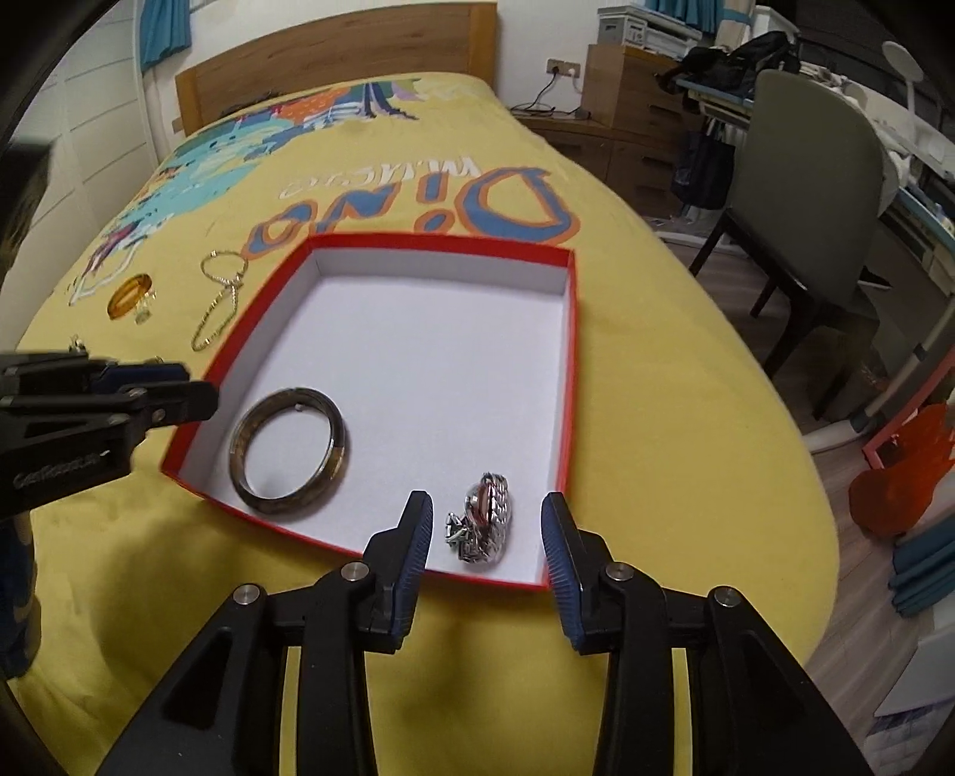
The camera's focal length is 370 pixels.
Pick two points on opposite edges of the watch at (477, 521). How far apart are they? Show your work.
True span ≈ 4.2 cm
Edges: (470, 563), (487, 473)
Span in the image = sqrt((487 - 470)^2 + (563 - 473)^2) = 92 px
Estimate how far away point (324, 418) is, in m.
0.198
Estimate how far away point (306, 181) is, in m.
0.422
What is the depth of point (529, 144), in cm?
56.2
